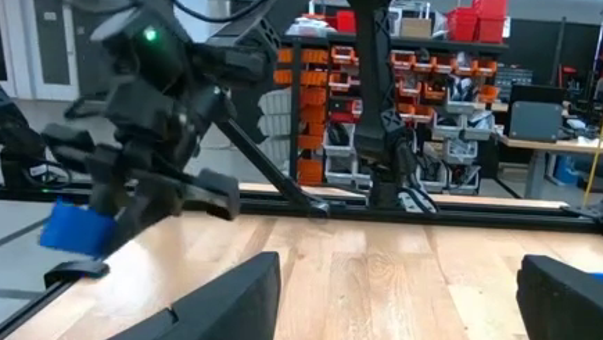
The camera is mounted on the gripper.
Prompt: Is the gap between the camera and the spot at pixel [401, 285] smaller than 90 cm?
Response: yep

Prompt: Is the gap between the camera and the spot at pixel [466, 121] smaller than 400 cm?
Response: yep

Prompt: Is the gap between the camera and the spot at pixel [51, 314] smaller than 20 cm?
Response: nope

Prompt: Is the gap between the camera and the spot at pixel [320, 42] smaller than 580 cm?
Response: yep

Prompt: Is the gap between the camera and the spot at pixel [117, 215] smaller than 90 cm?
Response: yep

